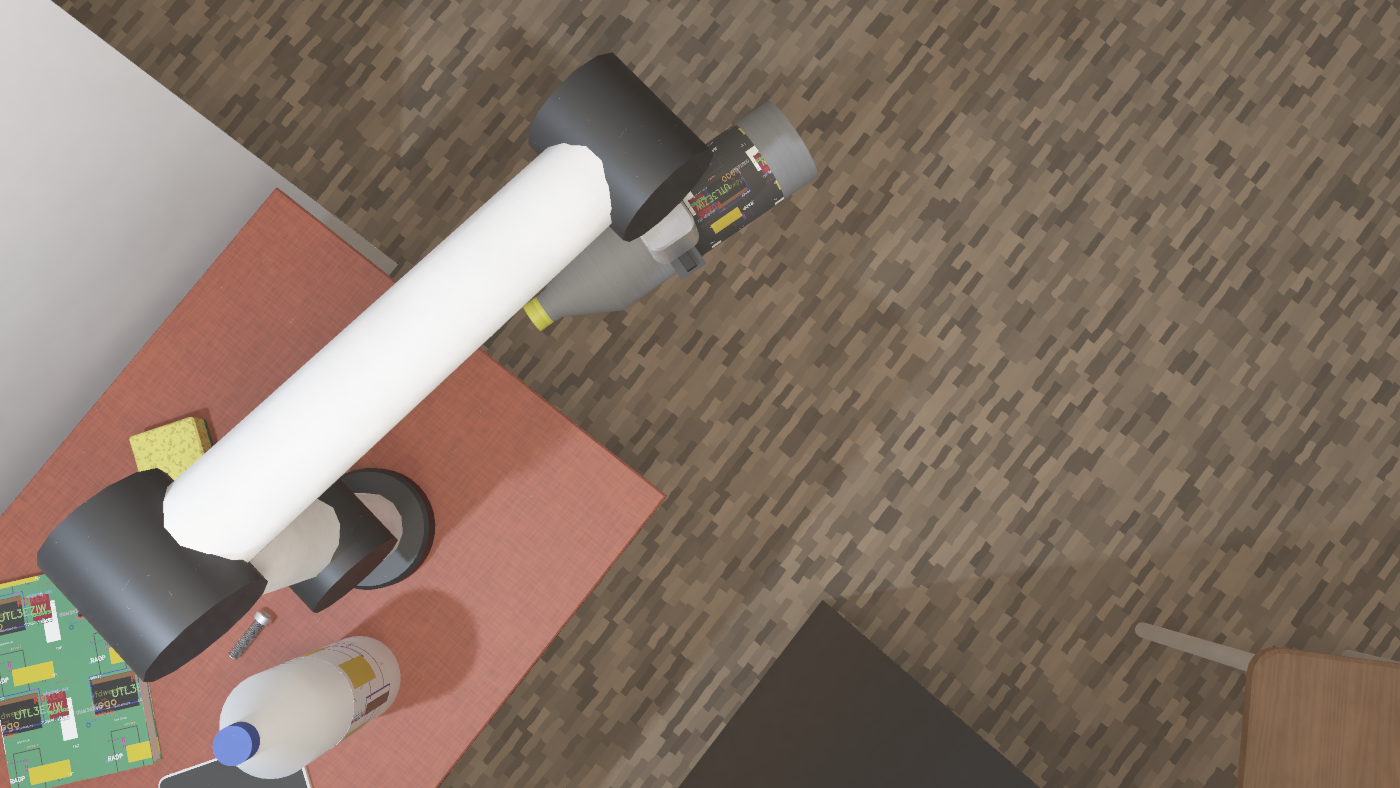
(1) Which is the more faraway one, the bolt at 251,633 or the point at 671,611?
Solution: The point at 671,611.
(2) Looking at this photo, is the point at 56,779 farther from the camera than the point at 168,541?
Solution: Yes.
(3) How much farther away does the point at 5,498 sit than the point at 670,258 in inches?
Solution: Approximately 18.9 in.
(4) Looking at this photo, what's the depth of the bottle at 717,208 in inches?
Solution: Approximately 41.5 in.
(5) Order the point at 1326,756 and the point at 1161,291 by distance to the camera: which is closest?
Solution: The point at 1326,756.
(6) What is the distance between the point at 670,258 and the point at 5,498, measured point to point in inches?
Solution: Approximately 41.4 in.
